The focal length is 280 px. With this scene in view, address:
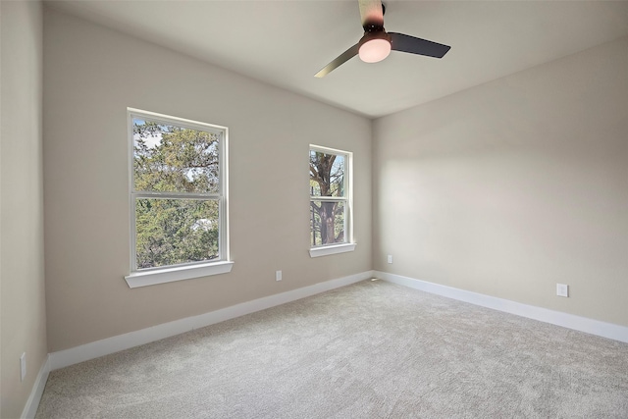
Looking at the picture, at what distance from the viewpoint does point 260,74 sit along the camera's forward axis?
3.08m

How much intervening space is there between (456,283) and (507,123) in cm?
204

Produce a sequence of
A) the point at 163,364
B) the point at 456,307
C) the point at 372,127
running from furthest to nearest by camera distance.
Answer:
the point at 372,127
the point at 456,307
the point at 163,364

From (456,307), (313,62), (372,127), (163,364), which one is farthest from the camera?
(372,127)

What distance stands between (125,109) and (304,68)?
1.74 metres

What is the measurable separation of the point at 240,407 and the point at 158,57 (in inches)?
114

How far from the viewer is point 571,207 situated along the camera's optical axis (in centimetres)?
276

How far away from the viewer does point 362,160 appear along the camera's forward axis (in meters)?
4.54

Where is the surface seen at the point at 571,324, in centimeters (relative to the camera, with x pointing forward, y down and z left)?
(275, 113, -254)

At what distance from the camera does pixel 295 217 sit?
143 inches

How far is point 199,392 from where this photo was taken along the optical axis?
1.80 metres

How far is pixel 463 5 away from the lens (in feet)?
6.68

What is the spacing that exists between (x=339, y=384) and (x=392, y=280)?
8.98 feet

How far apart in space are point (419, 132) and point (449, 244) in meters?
1.64

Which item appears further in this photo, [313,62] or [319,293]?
[319,293]

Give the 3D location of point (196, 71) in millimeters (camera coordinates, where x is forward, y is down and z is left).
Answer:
(2768, -1374, 1164)

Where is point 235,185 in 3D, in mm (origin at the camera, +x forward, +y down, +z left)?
(3047, -257, 863)

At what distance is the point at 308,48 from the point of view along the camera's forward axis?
2576 millimetres

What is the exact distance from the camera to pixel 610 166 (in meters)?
2.55

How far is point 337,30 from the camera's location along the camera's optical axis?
2.33 m

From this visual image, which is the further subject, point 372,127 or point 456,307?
point 372,127

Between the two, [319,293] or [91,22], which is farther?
[319,293]

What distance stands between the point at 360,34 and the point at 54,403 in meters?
3.40
